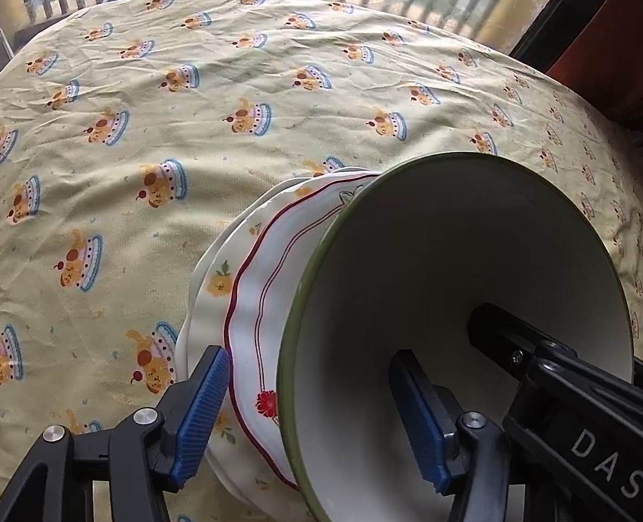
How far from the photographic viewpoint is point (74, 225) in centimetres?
17.5

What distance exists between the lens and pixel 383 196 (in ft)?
0.272

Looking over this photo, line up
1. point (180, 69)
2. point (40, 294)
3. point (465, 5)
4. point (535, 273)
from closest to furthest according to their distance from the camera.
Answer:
point (535, 273), point (40, 294), point (180, 69), point (465, 5)

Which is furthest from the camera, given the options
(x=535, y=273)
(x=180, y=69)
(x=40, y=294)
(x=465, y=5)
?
(x=465, y=5)

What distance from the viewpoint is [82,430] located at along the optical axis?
0.444ft

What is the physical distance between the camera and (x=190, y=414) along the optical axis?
0.250 ft

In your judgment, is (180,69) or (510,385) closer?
(510,385)

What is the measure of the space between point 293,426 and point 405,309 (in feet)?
0.209

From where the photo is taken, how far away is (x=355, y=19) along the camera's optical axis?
33.7 centimetres

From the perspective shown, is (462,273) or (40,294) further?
(40,294)

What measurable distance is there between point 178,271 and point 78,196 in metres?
0.098

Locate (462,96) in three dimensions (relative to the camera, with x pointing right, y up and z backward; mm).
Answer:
(163, 189, -322)

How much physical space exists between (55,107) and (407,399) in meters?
0.336

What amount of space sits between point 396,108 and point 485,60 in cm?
25.9

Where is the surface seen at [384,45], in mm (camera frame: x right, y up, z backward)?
(78, 254, -327)

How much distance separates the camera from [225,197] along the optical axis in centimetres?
20.6

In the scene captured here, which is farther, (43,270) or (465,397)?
(43,270)

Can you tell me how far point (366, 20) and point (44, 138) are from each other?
0.385 metres

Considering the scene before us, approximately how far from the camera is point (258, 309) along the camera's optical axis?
14.1cm

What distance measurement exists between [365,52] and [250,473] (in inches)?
15.05

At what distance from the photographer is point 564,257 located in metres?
0.107

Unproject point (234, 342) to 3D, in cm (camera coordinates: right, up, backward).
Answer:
(-3.6, -3.4, -13.1)

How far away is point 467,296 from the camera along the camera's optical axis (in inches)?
4.79
